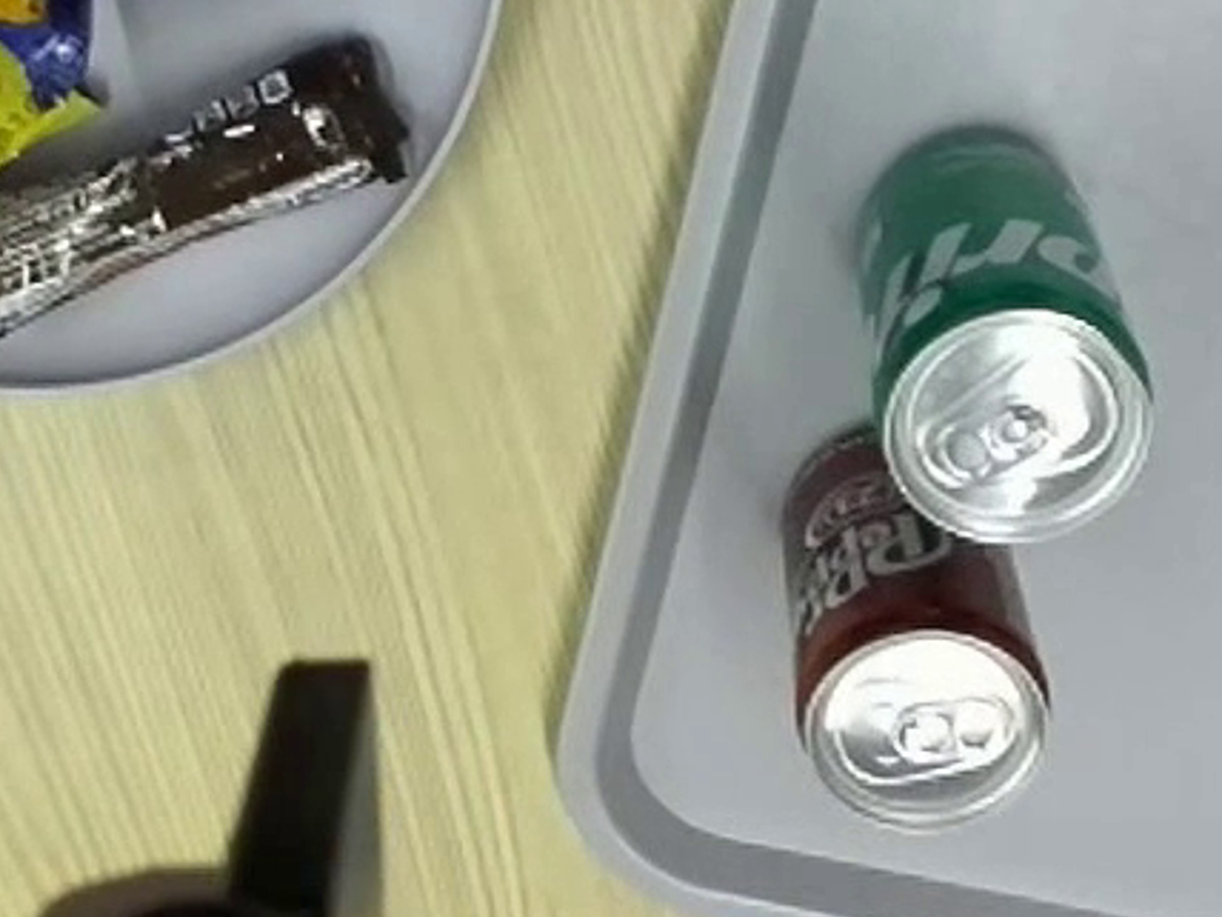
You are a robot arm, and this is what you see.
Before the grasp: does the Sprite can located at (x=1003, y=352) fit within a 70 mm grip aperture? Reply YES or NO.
YES.
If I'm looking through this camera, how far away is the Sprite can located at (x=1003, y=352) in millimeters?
420 mm.
